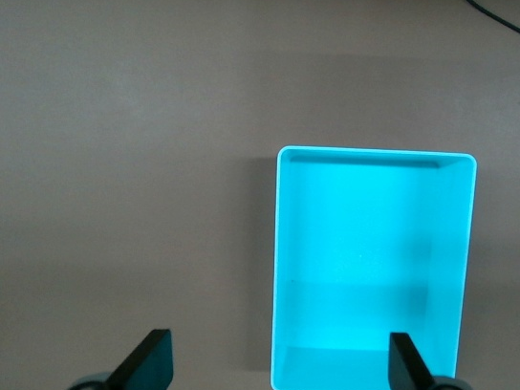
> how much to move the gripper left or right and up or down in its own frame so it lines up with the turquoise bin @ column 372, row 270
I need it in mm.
Right: 112 mm and down: 87 mm.
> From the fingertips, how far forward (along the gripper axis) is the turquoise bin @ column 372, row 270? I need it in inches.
Approx. 15.4 in.
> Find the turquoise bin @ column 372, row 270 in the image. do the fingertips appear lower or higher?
Lower.
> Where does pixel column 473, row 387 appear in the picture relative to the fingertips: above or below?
Below.
